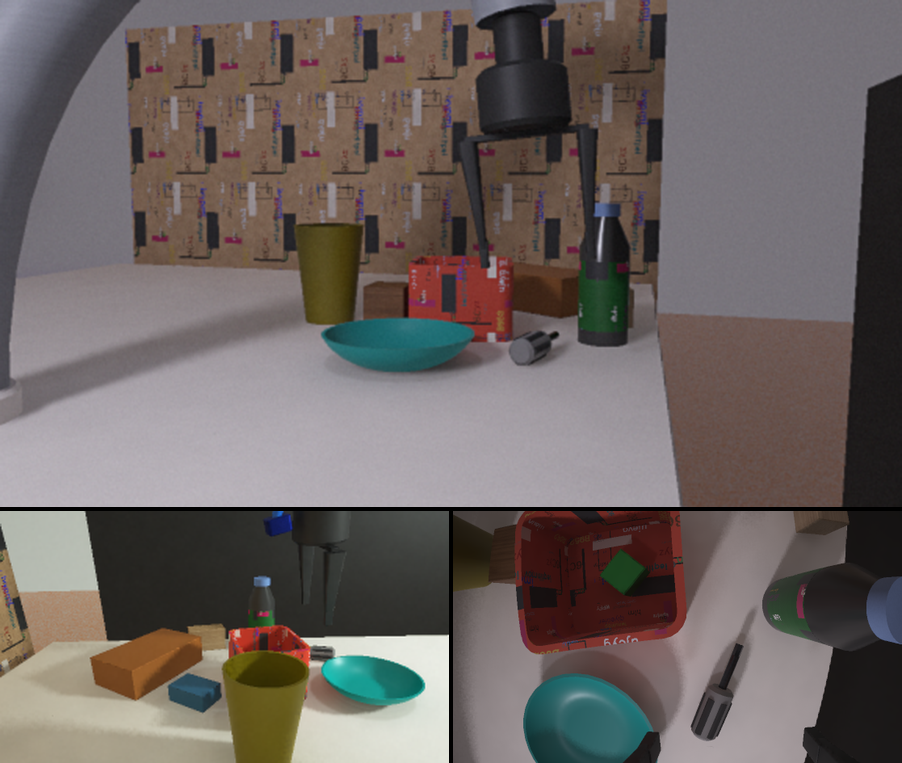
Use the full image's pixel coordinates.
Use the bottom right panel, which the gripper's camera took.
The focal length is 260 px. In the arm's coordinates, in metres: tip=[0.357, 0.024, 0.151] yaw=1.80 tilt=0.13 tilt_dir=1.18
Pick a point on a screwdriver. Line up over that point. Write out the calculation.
Screwdriver: pixel (715, 702)
Going straight down, the gripper lands at: (719, 703)
Gap right in the image ≈ -0.003 m
Gap up in the image ≈ 0.001 m
Image right, in the arm's axes = (cos(yaw), sin(yaw)) = (cos(1.80), sin(1.80)) = (-0.227, 0.974)
Image up, in the arm's axes = (-sin(yaw), cos(yaw)) = (-0.974, -0.227)
Move = gap right × image right + gap up × image up = -0.003 × (-0.227, 0.974) + 0.001 × (-0.974, -0.227) = (0.000, -0.003) m
New position = tip + move = (0.357, 0.024) + (0.000, -0.003) = (0.357, 0.021) m
Distance to move = √(0.000² + (-0.003)²) = 0.003 m
Lined up to begin with (within 0.02 m)? 0.003 < 0.02, so yes
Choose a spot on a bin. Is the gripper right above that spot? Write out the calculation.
Bin: pixel (577, 558)
Going straight down, the gripper lands at: (719, 703)
Gap right in the image ≈ -0.120 m
Gap up in the image ≈ 0.131 m
Image right, in the arm's axes = (cos(yaw), sin(yaw)) = (cos(1.80), sin(1.80)) = (-0.227, 0.974)
Image up, in the arm's axes = (-sin(yaw), cos(yaw)) = (-0.974, -0.227)
Move = gap right × image right + gap up × image up = -0.120 × (-0.227, 0.974) + 0.131 × (-0.974, -0.227) = (-0.100, -0.147) m
New position = tip + move = (0.357, 0.024) + (-0.100, -0.147) = (0.257, -0.123) m
Distance to move = √((-0.100)² + (-0.147)²) = 0.178 m
Lined up (within 0.02 m)? 0.178 ≥ 0.02, so no
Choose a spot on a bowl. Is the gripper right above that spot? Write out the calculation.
Bowl: pixel (582, 730)
Going straight down, the gripper lands at: (719, 703)
Gap right in the image ≈ -0.134 m
Gap up in the image ≈ -0.032 m
Image right, in the arm's axes = (cos(yaw), sin(yaw)) = (cos(1.80), sin(1.80)) = (-0.227, 0.974)
Image up, in the arm's axes = (-sin(yaw), cos(yaw)) = (-0.974, -0.227)
Move = gap right × image right + gap up × image up = -0.134 × (-0.227, 0.974) + (-0.032) × (-0.974, -0.227) = (0.062, -0.123) m
New position = tip + move = (0.357, 0.024) + (0.062, -0.123) = (0.419, -0.099) m
Distance to move = √(0.062² + (-0.123)²) = 0.138 m
Lined up (within 0.02 m)? 0.138 ≥ 0.02, so no
